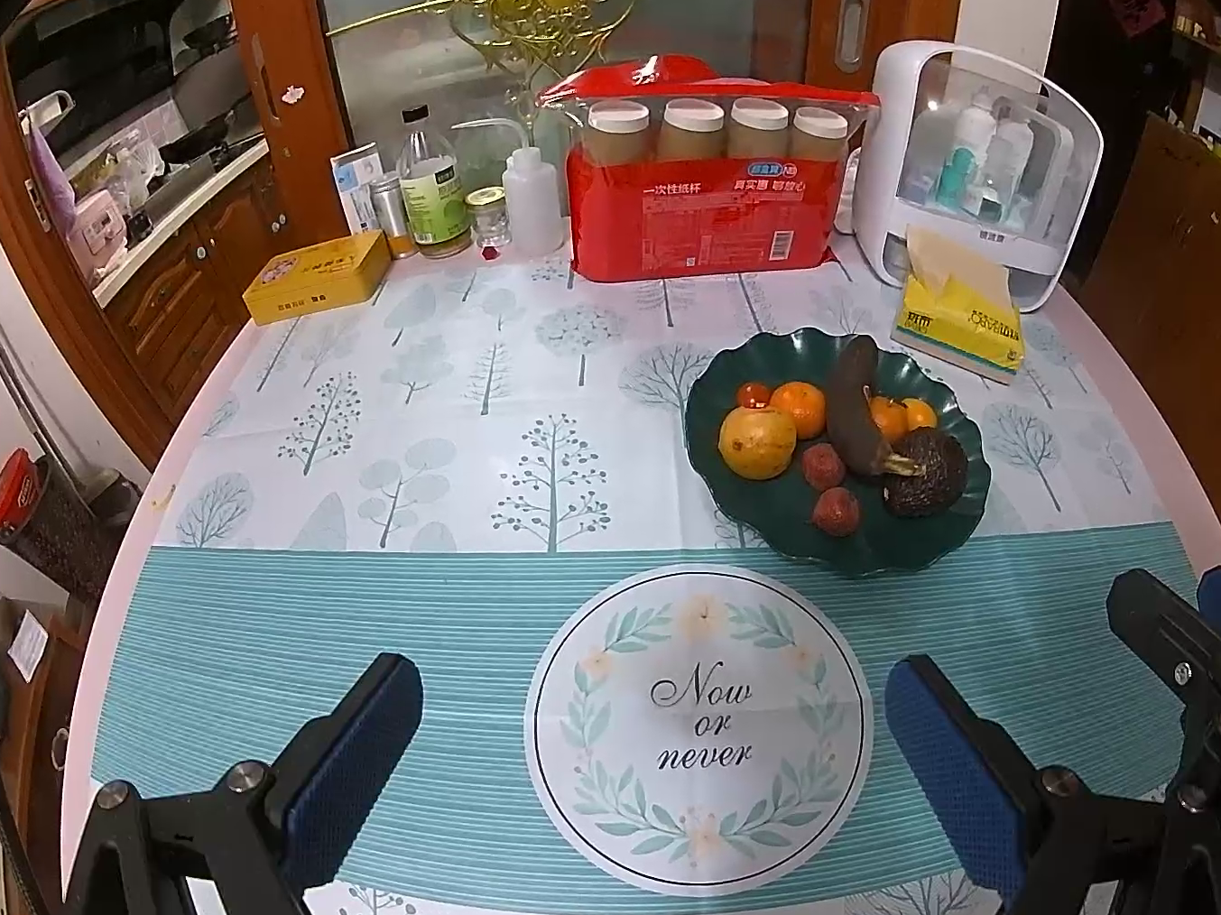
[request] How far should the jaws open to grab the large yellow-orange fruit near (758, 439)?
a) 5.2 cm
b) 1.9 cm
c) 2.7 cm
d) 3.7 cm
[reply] a
